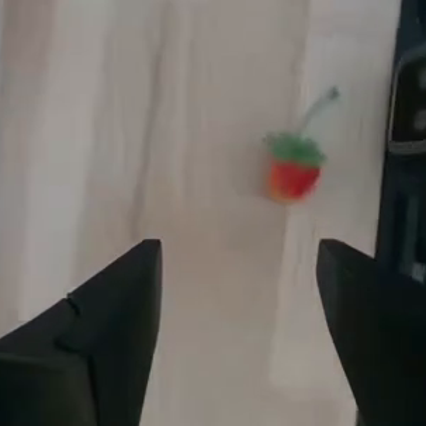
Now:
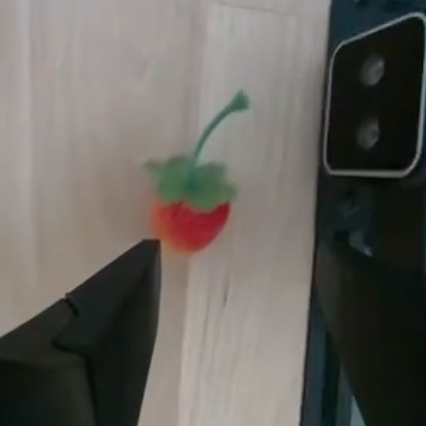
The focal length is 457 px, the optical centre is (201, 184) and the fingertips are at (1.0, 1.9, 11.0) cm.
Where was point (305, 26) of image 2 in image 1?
[378, 44]
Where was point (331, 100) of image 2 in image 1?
[395, 95]
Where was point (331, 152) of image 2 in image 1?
[394, 132]
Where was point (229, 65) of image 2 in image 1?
[323, 72]
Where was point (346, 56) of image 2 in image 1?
[406, 64]
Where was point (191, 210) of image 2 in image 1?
[296, 167]
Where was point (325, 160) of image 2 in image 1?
[390, 139]
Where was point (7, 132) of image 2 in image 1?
[171, 118]
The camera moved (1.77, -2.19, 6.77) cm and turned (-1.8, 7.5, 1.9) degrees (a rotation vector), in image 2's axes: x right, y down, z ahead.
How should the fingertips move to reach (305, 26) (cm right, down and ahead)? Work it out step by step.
Same point in image 1: (378, 44)
Lens distortion: small
Corrected for the turn = (378, 44) rotated by (1.8, -7.5, -1.9) degrees = (309, 29)
Parallax in x = 309 - 305 = 4 px, too small to triangulate
Estimated depth: about 16.0 cm
Right of the camera = (x - centre x) * depth / focal length = (305 - 201) * 16.0 / 457 = 3.6 cm
Down from the camera = (y - centre y) * depth / focal length = (26 - 184) * 16.0 / 457 = -5.5 cm
Offset = (right, down, depth) - fingertips = (3.6, -5.5, 16.0) - (1.0, 1.9, 11.0) = (2.6, -7.4, 5.0) cm
Would closing now pinch that exact spot? no
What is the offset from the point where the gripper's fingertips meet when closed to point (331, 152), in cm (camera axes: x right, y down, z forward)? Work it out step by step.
Same point in image 1: (394, 132)
Lens distortion: small
Corrected for the turn = (394, 132) rotated by (1.8, -7.5, -1.9) degrees = (326, 115)
Parallax in y = 115 - 152 = -37 px
Pixels from centre = 115 - 184 = -69 px
Depth = (focal length * move down - pixels from centre * move ahead) / parallax = (457 * (-2.19) - (-69) * 6.77) / (-37) = (-1000.83 - (-467.13)) / (-37) = -533.7 / (-37) = 14.4 cm
Right of the camera = (x - centre x) * depth / focal length = (331 - 201) * 14.4 / 457 = 4.1 cm
Down from the camera = (y - centre y) * depth / focal length = (152 - 184) * 14.4 / 457 = -1.0 cm
Offset = (right, down, depth) - fingertips = (4.1, -1.0, 14.4) - (1.0, 1.9, 11.0) = (3.1, -2.9, 3.4) cm
Would closing now pinch that exact spot? no
